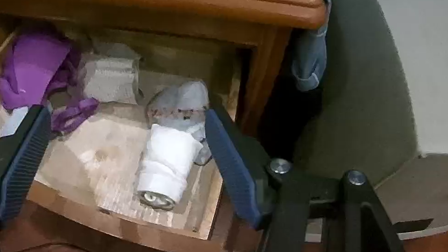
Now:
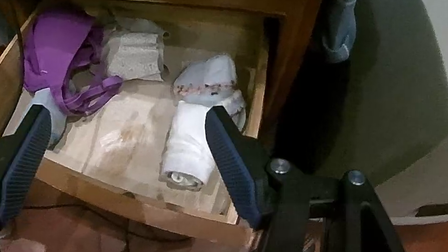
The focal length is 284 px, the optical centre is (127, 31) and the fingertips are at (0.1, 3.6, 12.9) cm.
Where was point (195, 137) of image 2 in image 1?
[168, 158]
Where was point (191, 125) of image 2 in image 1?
[164, 147]
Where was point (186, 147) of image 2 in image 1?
[159, 168]
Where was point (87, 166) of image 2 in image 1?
[64, 183]
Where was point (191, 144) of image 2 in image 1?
[164, 165]
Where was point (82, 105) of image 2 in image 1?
[58, 125]
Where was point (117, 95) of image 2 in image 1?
[93, 116]
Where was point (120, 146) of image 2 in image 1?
[95, 166]
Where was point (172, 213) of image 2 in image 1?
[148, 229]
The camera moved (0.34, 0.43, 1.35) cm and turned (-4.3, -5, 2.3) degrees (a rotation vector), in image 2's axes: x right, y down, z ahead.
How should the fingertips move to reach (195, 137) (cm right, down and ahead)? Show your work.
In image 1: (168, 158)
Lens distortion: too large to triangulate
Depth ≈ 27.1 cm
Right of the camera ≈ 6.9 cm
Down from the camera ≈ 10.8 cm
From the fingertips = (right, down, depth) − fingertips = (6.9, 10.8, 27.1) − (0.1, 3.6, 12.9) = (6.8, 7.2, 14.2) cm
Between the fingers? no
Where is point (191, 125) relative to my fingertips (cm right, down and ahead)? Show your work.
In image 1: (164, 147)
Lens distortion: small
Corrected for the turn = (164, 147) rotated by (4.3, 5, -2.3) degrees = (192, 122)
Disparity in y = 122 − 125 = -3 px, too small to triangulate
Depth ≈ 28.2 cm
Right of the camera ≈ 6.7 cm
Down from the camera ≈ 9.9 cm
From the fingertips = (right, down, depth) − fingertips = (6.7, 9.9, 28.2) − (0.1, 3.6, 12.9) = (6.6, 6.3, 15.3) cm
Between the fingers? no
